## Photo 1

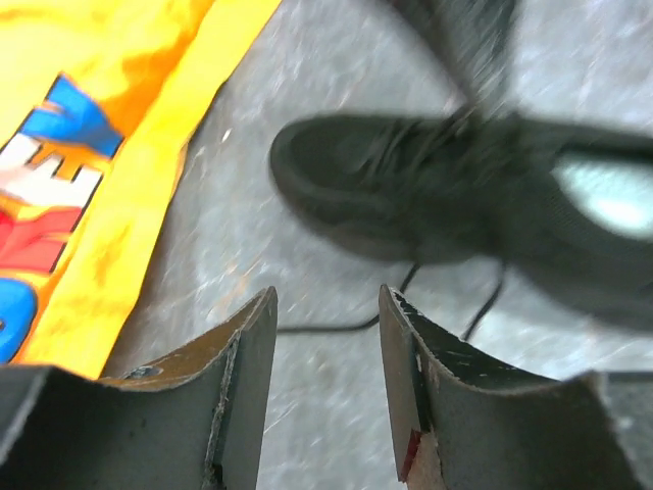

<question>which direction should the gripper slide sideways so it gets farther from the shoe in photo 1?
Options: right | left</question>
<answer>left</answer>
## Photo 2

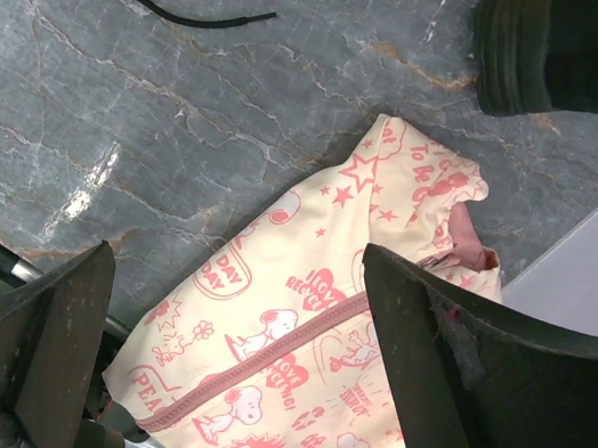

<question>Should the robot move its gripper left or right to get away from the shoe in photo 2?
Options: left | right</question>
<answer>left</answer>
